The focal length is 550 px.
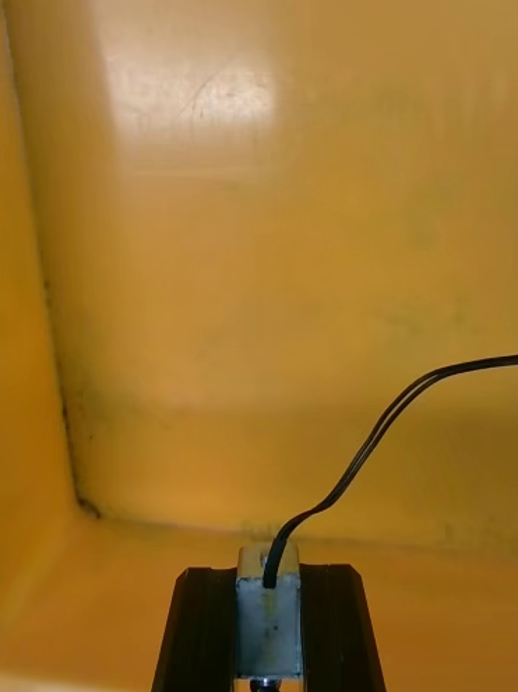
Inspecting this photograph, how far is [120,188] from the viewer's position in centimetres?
17.0

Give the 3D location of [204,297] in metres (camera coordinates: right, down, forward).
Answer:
(-0.018, -0.016, 0.179)

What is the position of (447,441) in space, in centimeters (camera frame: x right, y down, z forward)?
(6.3, 3.2, 18.4)

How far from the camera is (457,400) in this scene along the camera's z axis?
17.8 centimetres

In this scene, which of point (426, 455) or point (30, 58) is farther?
point (426, 455)

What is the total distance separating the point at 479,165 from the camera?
0.150 metres

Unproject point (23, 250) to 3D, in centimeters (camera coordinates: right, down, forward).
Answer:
(-7.5, -3.0, 17.6)

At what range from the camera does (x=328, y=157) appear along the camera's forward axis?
0.156 metres

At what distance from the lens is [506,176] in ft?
0.492

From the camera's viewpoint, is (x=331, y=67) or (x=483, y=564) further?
(x=483, y=564)

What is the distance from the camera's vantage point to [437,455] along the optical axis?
7.33 inches

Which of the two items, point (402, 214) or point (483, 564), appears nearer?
point (402, 214)

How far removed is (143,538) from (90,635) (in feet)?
0.138

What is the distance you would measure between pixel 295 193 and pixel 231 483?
0.107m

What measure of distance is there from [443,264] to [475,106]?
0.146ft

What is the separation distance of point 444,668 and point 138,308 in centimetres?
14.5

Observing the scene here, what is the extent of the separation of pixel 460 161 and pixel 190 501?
0.493ft

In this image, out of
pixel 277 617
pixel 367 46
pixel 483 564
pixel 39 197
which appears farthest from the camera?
pixel 483 564

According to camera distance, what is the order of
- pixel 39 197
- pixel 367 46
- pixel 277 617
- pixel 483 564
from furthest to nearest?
pixel 483 564 > pixel 39 197 > pixel 367 46 > pixel 277 617

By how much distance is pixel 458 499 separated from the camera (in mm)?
191

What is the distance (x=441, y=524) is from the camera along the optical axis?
196 mm

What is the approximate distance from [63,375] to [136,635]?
0.090 metres

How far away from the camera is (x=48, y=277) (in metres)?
0.186
